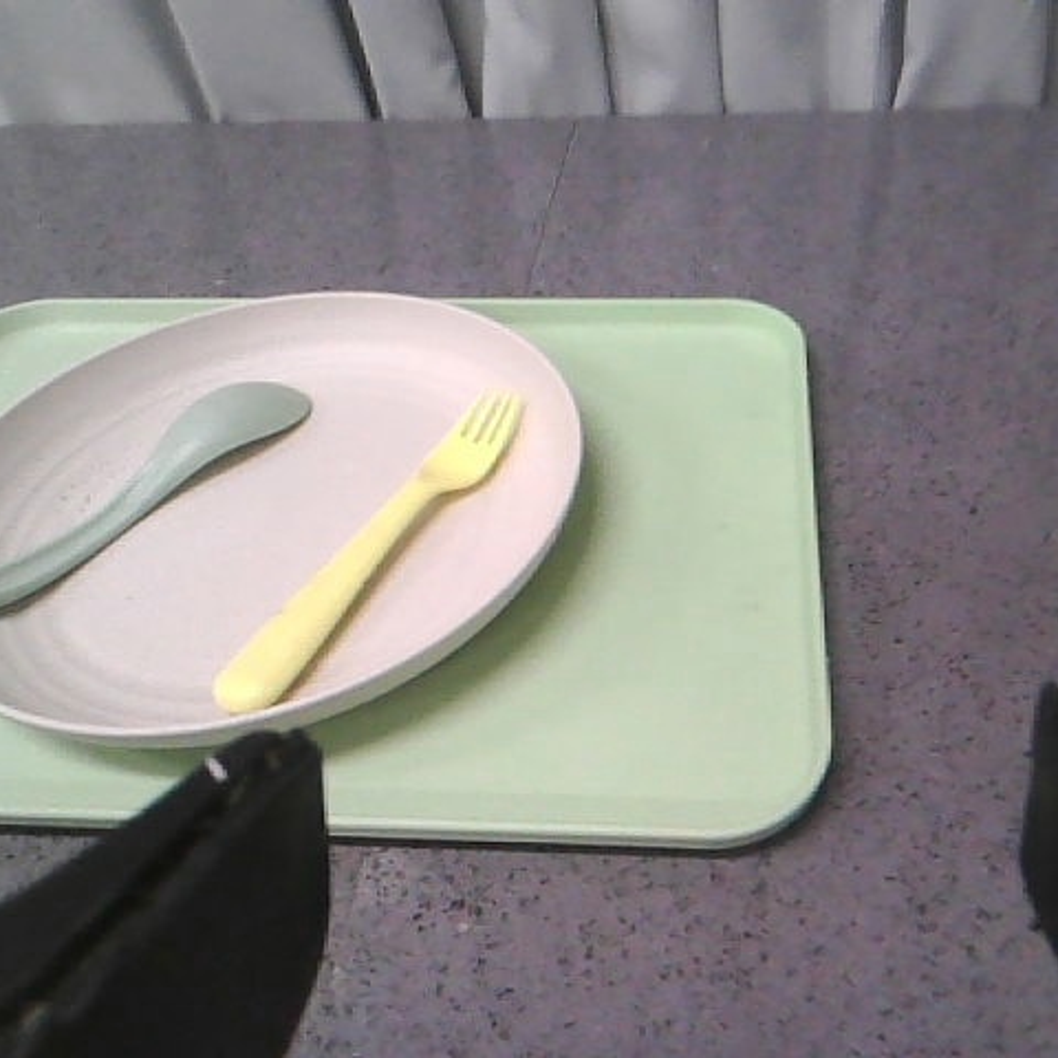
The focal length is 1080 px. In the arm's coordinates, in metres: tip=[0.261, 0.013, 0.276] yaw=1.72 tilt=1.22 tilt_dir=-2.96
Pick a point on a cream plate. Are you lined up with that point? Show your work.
Cream plate: at (111, 660)
Spot straight below the gripper: below the picture
Offset right in the picture ≈ -0.191 m
Offset up in the picture ≈ 0.165 m
Picture right, in the arm's axes = (cos(yaw), sin(yaw)) = (cos(1.72), sin(1.72)) = (-0.149, 0.989)
Picture up, in the arm's axes = (-sin(yaw), cos(yaw)) = (-0.989, -0.149)
Move = offset right × picture right + offset up × picture up = -0.191 × (-0.149, 0.989) + 0.165 × (-0.989, -0.149) = (-0.135, -0.213) m
Target = tip + move = (0.261, 0.013) + (-0.135, -0.213) = (0.126, -0.200) m
Length of the move = √((-0.135)² + (-0.213)²) = 0.252 m
Lined up (within 0.02 m)? 0.252 ≥ 0.02, so no
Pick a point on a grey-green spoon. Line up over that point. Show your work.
Grey-green spoon: at (243, 413)
Spot straight below the gripper: below the picture
Offset right in the picture ≈ -0.172 m
Offset up in the picture ≈ 0.274 m
Picture right, in the arm's axes = (cos(yaw), sin(yaw)) = (cos(1.72), sin(1.72)) = (-0.149, 0.989)
Picture up, in the arm's axes = (-sin(yaw), cos(yaw)) = (-0.989, -0.149)
Move = offset right × picture right + offset up × picture up = -0.172 × (-0.149, 0.989) + 0.274 × (-0.989, -0.149) = (-0.245, -0.211) m
Target = tip + move = (0.261, 0.013) + (-0.245, -0.211) = (0.016, -0.198) m
Length of the move = √((-0.245)² + (-0.211)²) = 0.323 m
Lined up to begin with (within 0.02 m)? 0.323 ≥ 0.02, so no
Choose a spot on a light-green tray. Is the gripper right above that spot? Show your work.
Light-green tray: at (640, 704)
Spot straight below the gripper: below the picture
Offset right in the picture ≈ -0.020 m
Offset up in the picture ≈ 0.143 m
Picture right, in the arm's axes = (cos(yaw), sin(yaw)) = (cos(1.72), sin(1.72)) = (-0.149, 0.989)
Picture up, in the arm's axes = (-sin(yaw), cos(yaw)) = (-0.989, -0.149)
Move = offset right × picture right + offset up × picture up = -0.020 × (-0.149, 0.989) + 0.143 × (-0.989, -0.149) = (-0.138, -0.041) m
Target = tip + move = (0.261, 0.013) + (-0.138, -0.041) = (0.123, -0.028) m
Length of the move = √((-0.138)² + (-0.041)²) = 0.144 m
Lined up (within 0.02 m)? 0.144 ≥ 0.02, so no
